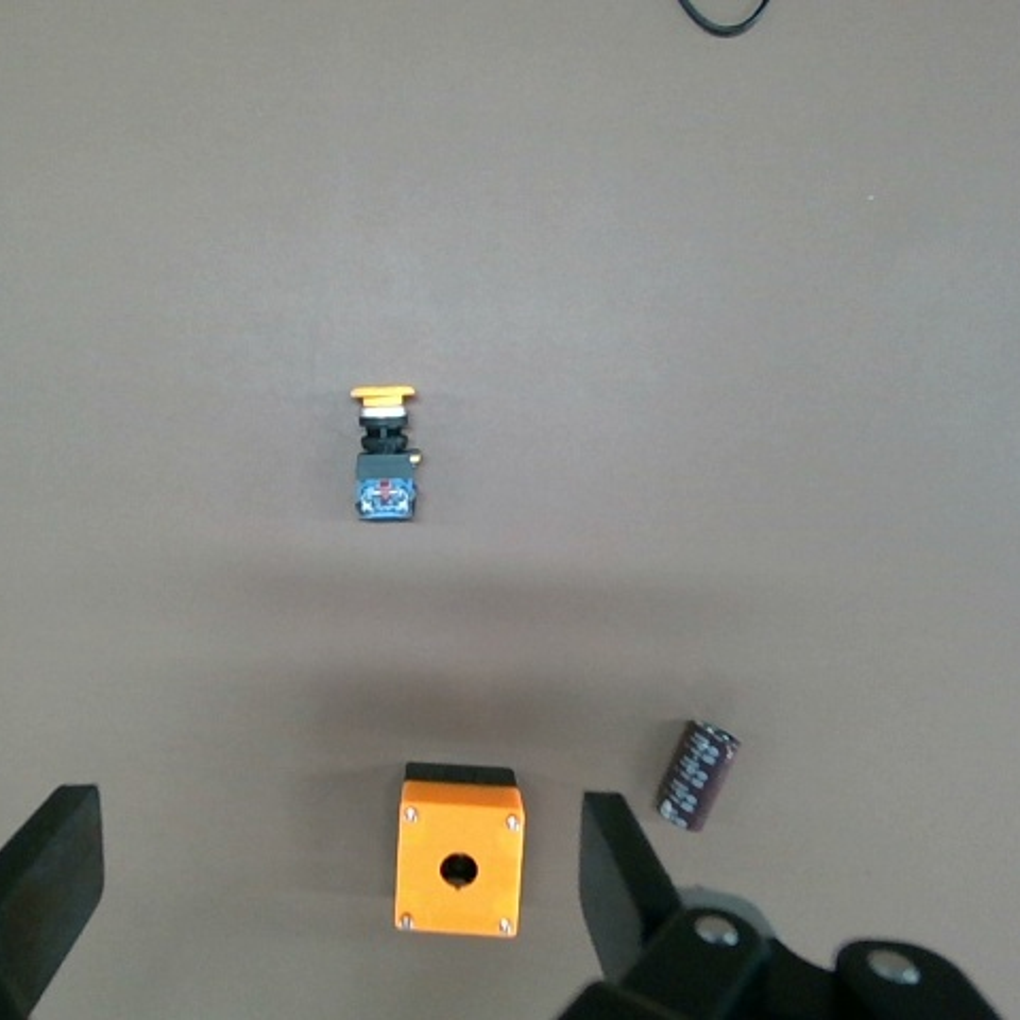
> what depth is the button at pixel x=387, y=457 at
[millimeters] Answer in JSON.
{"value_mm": 491}
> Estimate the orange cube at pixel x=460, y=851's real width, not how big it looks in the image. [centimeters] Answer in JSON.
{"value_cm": 7.3}
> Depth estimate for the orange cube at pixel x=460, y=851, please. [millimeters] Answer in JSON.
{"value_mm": 473}
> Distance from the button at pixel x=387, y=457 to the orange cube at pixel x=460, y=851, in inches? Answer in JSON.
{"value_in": 9.2}
